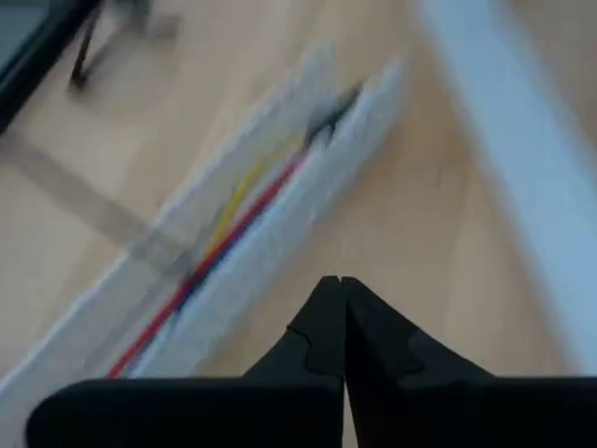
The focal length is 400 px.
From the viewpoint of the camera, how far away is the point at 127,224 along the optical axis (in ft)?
0.841

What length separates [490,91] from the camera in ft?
0.850

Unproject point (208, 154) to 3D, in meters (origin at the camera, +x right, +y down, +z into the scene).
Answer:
(-0.060, -0.046, 0.273)

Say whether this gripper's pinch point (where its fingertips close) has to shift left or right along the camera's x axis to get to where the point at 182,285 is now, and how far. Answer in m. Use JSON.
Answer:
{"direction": "left", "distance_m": 0.079}

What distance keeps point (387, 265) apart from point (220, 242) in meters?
0.097

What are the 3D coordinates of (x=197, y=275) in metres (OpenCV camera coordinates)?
(-0.057, 0.029, 0.230)

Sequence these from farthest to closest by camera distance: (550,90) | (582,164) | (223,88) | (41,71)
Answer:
(41,71), (223,88), (550,90), (582,164)

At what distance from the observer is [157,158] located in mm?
279

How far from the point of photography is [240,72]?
1.008 ft

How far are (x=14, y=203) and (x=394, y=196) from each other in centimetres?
25.7

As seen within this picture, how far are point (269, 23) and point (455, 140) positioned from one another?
18.5 cm

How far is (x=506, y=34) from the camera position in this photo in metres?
0.280

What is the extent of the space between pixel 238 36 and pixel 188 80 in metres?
0.056

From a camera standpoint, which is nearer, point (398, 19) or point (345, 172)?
point (345, 172)

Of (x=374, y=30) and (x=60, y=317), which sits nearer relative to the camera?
(x=60, y=317)

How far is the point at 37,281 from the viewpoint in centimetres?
24.7

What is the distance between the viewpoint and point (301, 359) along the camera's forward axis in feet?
0.210

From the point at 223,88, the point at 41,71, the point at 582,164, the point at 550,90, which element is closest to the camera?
the point at 582,164

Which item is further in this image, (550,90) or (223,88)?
(223,88)

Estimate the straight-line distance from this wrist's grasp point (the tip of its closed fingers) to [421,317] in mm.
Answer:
106

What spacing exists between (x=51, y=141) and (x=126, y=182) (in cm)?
8.4

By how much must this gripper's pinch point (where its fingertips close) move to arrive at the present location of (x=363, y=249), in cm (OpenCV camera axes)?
(2.3, -0.6, 11.3)

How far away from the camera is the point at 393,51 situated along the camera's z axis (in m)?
0.291

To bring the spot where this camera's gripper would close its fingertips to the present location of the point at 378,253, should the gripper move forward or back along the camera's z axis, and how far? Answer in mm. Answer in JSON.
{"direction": "forward", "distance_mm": 110}

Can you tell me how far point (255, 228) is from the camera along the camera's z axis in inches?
9.23

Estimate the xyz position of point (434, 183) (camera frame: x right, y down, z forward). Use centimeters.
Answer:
(8.0, -2.4, 23.4)

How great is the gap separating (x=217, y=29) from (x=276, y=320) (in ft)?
0.830
